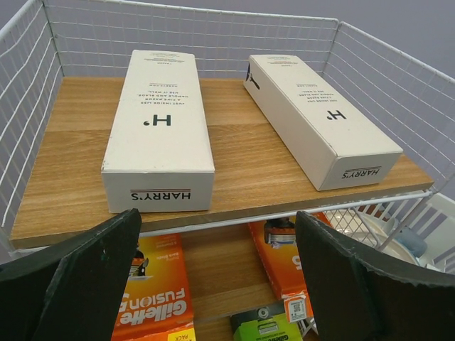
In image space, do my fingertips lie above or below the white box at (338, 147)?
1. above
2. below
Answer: 2
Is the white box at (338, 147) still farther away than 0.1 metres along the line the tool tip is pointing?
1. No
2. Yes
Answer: 1
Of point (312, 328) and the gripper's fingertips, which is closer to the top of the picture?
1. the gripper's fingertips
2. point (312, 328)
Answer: 1
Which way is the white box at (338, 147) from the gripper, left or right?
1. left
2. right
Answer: 2
